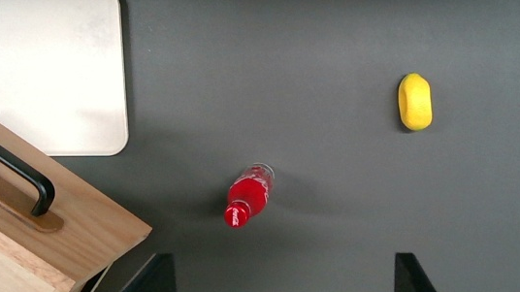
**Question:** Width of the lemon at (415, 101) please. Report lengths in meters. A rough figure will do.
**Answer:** about 0.05 m

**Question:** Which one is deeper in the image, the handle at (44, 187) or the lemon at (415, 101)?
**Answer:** the lemon

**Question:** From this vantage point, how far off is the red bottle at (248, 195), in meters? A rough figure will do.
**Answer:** about 0.47 m

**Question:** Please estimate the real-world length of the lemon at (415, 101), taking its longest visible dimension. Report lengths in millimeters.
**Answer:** about 86 mm

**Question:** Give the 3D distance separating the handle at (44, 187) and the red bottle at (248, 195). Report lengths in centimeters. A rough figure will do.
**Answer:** about 21 cm

